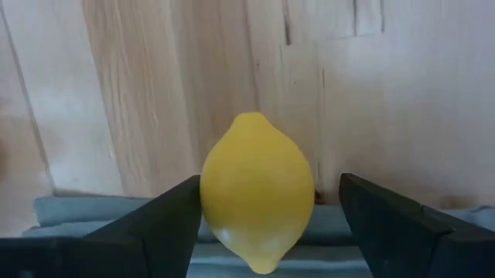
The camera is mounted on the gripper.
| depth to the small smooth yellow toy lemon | 8.7 cm |
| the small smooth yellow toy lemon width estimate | 4.7 cm |
